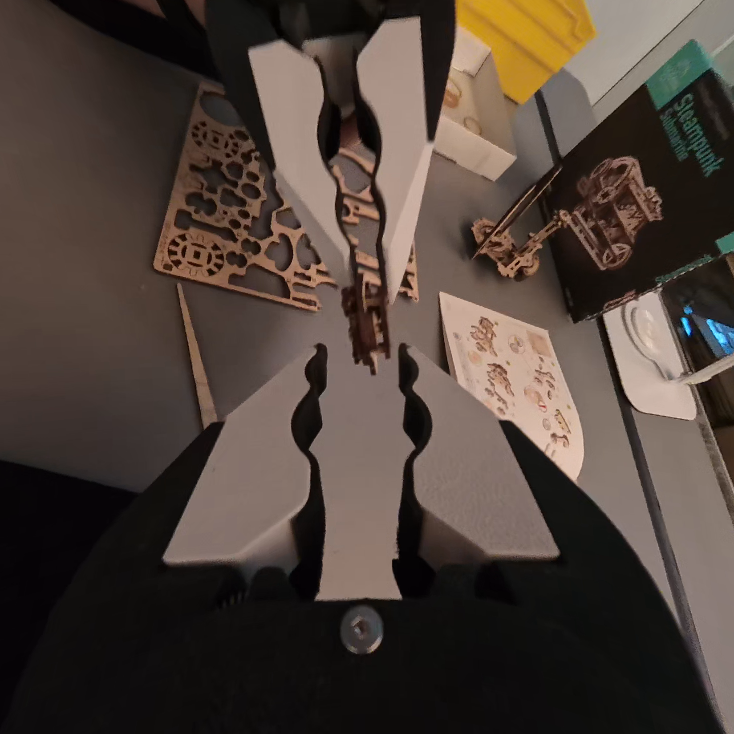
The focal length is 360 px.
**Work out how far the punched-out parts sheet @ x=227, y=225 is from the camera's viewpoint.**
~0.236 m.

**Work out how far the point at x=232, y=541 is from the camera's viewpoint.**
~0.064 m.

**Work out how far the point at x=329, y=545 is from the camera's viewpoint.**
~0.200 m.

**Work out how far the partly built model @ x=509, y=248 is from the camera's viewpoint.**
~0.357 m.

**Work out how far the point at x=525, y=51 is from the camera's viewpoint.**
~0.465 m.

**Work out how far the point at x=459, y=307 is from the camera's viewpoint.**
~0.322 m.

